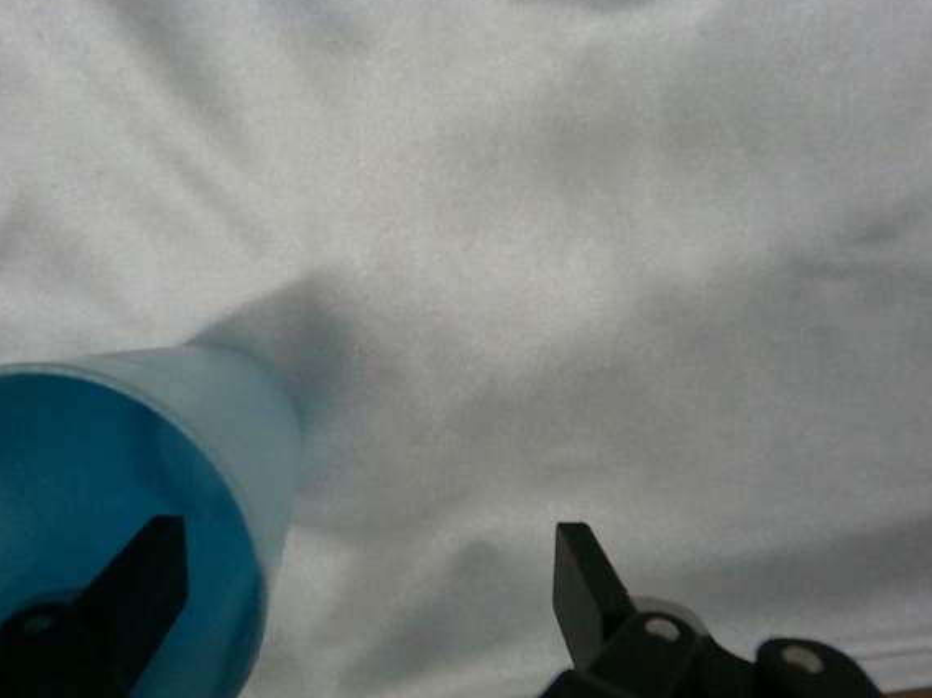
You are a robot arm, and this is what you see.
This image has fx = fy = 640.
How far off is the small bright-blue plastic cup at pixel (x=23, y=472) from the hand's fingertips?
87 millimeters
